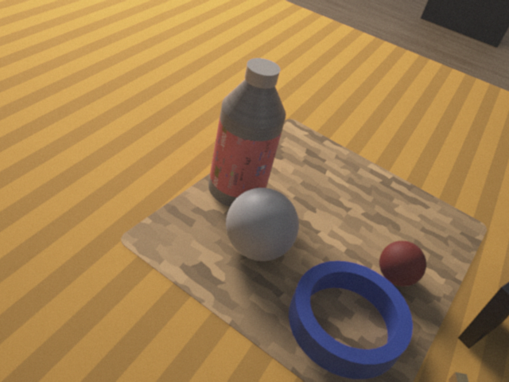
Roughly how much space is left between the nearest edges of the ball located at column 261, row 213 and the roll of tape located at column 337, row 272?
around 25 mm
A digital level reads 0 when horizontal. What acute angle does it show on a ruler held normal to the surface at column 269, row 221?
around 51 deg
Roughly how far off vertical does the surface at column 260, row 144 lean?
around 0 deg
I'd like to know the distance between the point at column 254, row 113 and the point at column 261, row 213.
around 91 mm
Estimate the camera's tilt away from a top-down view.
around 49 deg
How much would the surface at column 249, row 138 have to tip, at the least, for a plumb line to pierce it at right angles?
around 89 deg
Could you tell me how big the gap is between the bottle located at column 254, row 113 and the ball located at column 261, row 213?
around 21 mm
